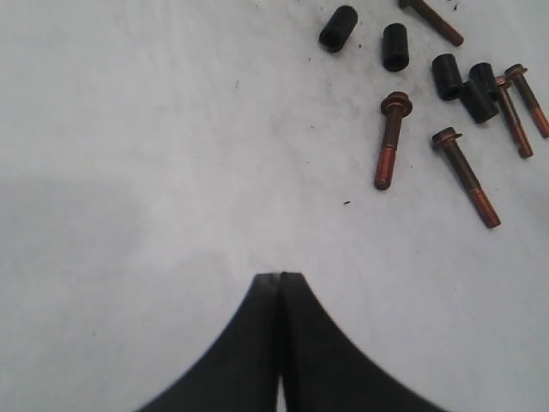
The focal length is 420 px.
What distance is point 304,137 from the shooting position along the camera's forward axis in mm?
240

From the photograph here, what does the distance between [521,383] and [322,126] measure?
18.2 centimetres

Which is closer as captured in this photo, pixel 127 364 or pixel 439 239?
pixel 127 364

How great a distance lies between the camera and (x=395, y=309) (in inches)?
8.53

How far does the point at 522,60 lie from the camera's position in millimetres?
433

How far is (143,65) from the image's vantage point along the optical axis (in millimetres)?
209

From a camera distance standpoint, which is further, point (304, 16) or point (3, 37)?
point (304, 16)

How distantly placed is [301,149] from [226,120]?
0.04 m

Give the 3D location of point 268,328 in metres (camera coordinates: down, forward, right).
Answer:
(0.029, 0.087, -0.001)

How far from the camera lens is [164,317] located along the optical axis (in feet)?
0.53

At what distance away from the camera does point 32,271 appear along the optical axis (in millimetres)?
149

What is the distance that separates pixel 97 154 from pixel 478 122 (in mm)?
284

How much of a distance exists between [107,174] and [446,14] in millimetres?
354

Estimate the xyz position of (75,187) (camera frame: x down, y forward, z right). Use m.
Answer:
(0.000, 0.168, -0.079)

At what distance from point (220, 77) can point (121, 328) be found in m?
0.14

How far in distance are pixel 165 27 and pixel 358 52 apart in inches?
5.53

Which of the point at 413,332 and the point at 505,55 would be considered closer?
the point at 413,332

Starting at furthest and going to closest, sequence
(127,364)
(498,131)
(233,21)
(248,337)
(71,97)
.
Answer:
(498,131)
(233,21)
(71,97)
(127,364)
(248,337)

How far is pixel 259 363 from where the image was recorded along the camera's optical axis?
2.93 inches

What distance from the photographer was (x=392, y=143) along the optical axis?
26.3cm

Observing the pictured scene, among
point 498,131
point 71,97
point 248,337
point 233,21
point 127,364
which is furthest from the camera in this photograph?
point 498,131

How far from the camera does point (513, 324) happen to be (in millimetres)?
254

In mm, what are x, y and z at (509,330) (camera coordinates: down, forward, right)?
(84, 250, 137)
